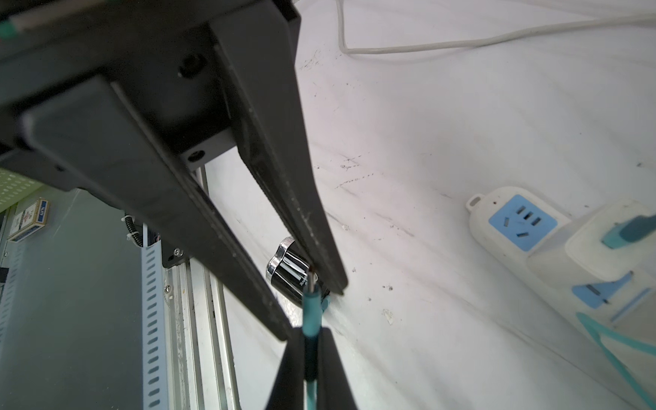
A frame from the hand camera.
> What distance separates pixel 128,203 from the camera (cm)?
6.0 centimeters from the camera.
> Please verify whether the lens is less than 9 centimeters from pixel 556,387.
no
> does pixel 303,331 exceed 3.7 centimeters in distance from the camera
yes
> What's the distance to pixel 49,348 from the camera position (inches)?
Its depth is about 14.7 inches.
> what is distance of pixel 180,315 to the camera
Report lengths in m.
Somewhere near 0.318 meters.
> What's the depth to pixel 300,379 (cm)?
I'd say 6.9 centimeters.
